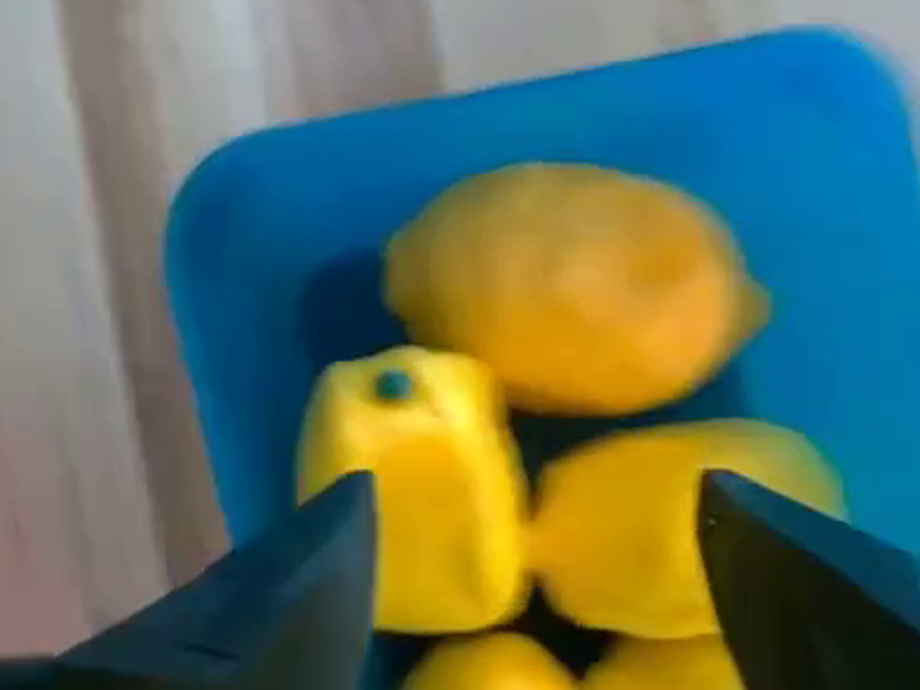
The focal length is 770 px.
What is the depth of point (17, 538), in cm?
17.4
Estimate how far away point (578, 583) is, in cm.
14.7
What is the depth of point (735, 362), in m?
0.19
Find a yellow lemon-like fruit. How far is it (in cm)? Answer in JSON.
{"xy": [616, 555], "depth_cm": 14.4}
